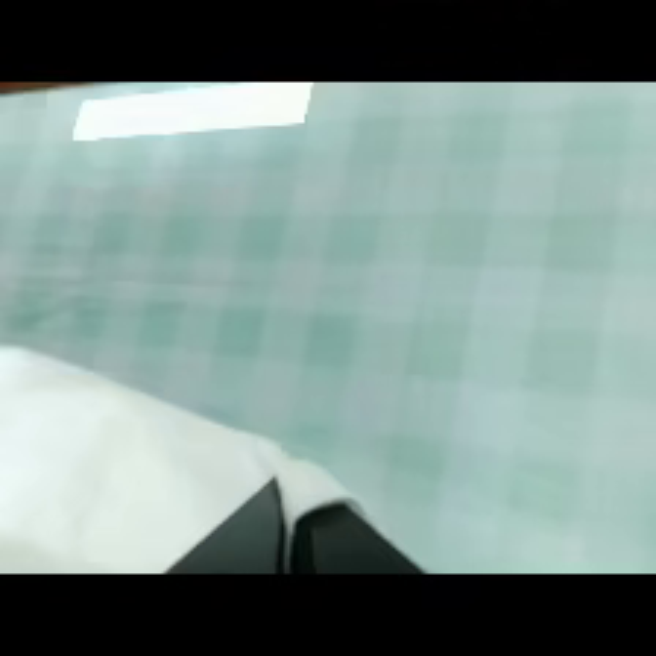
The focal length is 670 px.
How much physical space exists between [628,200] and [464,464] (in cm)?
19.2

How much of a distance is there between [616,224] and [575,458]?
0.486ft

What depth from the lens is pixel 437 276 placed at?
0.457 metres

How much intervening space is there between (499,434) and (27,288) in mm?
446

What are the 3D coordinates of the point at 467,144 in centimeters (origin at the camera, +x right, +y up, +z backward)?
(12.8, 15.5, -47.3)

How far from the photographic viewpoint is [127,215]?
0.597 m

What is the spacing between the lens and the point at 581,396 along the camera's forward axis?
39.8cm

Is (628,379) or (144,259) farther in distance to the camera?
(144,259)

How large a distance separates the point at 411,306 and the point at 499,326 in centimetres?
6.1

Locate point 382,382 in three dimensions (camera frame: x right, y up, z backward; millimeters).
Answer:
(66, -12, -454)

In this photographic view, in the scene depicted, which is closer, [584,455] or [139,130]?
[584,455]

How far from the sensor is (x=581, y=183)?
1.418 ft

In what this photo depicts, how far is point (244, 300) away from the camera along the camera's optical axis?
0.521 meters

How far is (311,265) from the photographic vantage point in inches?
19.81

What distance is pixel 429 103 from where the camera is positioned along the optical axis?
1.624 ft

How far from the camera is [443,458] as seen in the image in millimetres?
422

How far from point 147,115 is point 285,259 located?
216 mm

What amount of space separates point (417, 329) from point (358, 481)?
0.110m

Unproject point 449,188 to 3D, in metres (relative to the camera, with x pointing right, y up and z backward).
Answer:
(0.115, 0.123, -0.471)

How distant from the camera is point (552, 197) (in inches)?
17.24
